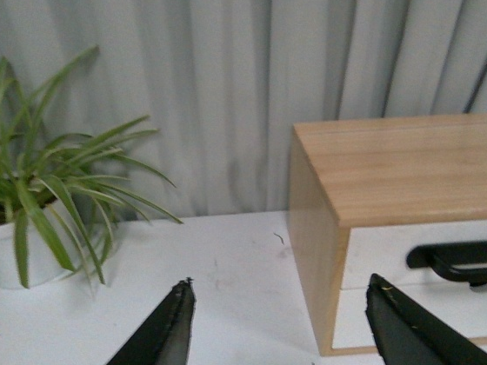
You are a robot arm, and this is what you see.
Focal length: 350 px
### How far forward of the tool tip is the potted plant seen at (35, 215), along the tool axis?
Along where the gripper points, the separation between its tips and the potted plant seen at (35, 215) is 30.6 cm.

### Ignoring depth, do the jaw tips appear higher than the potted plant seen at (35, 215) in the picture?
No.

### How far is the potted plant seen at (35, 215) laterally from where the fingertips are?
The left/right displacement of the potted plant seen at (35, 215) relative to the tool tip is 27.5 cm to the left.

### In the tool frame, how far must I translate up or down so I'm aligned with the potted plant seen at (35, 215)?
For the arm to point straight at the potted plant seen at (35, 215), its up/down shift in the gripper's frame is 17.1 cm down.

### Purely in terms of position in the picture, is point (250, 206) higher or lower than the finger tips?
Point (250, 206) is higher in the picture.

